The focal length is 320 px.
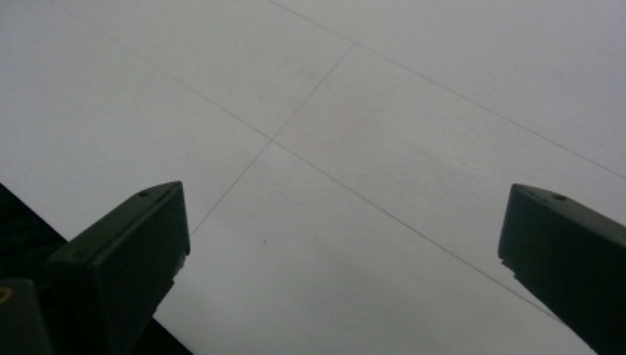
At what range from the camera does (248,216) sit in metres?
0.174

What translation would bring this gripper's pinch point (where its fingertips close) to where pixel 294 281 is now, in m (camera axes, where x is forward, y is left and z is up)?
(0.049, 0.018, -0.046)

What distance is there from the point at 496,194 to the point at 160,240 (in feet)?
0.563

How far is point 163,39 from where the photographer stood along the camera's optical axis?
0.732ft

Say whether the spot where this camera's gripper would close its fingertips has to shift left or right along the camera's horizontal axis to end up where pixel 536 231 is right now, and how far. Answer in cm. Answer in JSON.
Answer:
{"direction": "right", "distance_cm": 4.7}

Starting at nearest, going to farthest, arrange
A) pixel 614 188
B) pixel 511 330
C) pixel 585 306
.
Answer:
pixel 585 306, pixel 511 330, pixel 614 188

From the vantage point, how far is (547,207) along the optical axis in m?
0.076

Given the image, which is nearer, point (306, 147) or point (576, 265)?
point (576, 265)

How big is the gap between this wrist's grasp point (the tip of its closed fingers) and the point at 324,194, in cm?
6.6

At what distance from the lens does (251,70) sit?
212 millimetres

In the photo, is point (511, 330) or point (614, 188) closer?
point (511, 330)

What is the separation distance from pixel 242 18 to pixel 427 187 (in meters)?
0.173

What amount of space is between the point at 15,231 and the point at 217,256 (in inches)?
4.41

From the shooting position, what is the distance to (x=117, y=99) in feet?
0.670

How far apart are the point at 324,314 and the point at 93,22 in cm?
25.3

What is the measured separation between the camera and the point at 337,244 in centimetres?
16.8

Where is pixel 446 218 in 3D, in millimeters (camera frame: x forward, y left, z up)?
(172, -72, -22)

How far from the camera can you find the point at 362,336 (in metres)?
0.152

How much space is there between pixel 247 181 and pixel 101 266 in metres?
0.128

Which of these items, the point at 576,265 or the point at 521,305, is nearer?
the point at 576,265

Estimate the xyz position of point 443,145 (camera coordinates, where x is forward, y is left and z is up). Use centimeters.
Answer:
(18.9, -7.7, 1.8)

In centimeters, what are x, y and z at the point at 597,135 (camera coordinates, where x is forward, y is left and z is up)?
(19.0, -17.0, 2.5)

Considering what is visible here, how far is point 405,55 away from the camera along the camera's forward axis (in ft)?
0.706

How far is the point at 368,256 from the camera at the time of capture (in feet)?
0.543

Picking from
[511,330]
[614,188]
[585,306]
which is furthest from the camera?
[614,188]

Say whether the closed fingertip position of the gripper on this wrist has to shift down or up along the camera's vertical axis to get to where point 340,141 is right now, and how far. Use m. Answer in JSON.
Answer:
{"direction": "up", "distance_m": 0.028}

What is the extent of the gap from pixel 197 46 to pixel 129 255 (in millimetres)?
194
